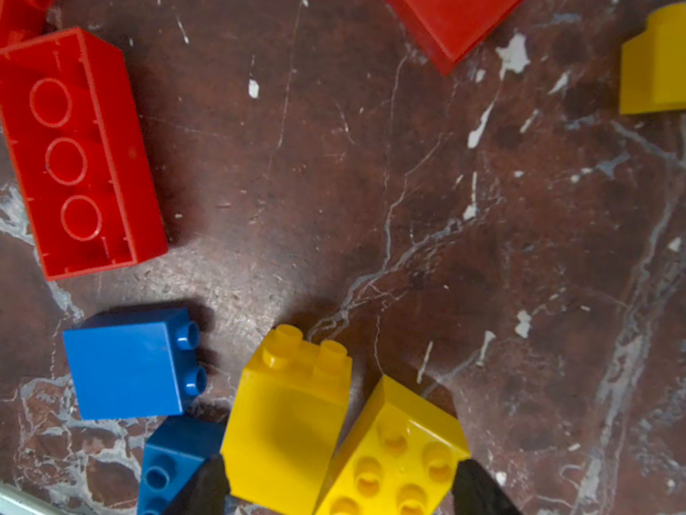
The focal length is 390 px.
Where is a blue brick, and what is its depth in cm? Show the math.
Location: (139, 375)
Endpoints: (70, 368), (195, 360)
Size in the image = √((195 − 70)² + (368 − 360)²) = 125 px
Real size ≈ 4.2 cm
Distance = focal length × real size / size in the image = 390 × 4.2 / 125 = 13.1 cm
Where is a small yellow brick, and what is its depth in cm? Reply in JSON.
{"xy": [392, 469], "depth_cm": 12.5}
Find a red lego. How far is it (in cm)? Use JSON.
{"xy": [58, 80], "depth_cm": 11.4}
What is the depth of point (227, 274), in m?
0.141
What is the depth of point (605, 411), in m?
0.136
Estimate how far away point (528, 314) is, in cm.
13.3
